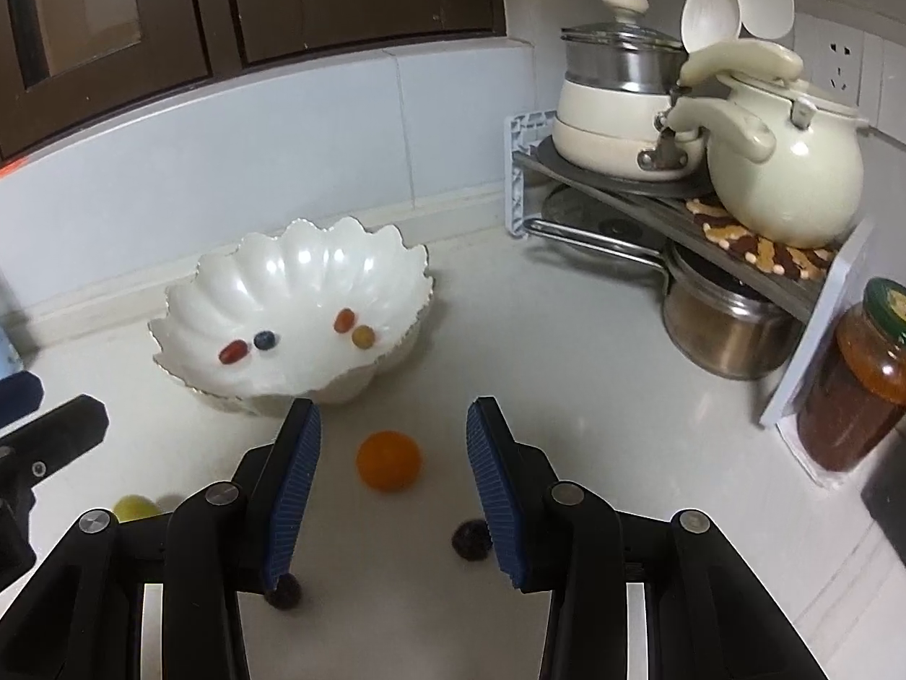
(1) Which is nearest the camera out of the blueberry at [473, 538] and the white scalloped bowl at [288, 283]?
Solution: Of the white scalloped bowl at [288, 283] and the blueberry at [473, 538], the one nearer the lens is the blueberry.
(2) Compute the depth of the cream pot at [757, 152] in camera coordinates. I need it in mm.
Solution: From the viewpoint of this photo, the cream pot at [757, 152] is 199 millimeters away.
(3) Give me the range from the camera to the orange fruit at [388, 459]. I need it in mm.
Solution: Relative to the camera, the orange fruit at [388, 459] sits at a depth of 289 millimeters.
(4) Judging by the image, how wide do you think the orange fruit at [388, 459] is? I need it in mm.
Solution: From the image, the width of the orange fruit at [388, 459] is estimated at 45 millimeters.
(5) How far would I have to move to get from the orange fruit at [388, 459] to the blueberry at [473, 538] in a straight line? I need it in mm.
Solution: The distance of the orange fruit at [388, 459] from the blueberry at [473, 538] is about 80 millimeters.
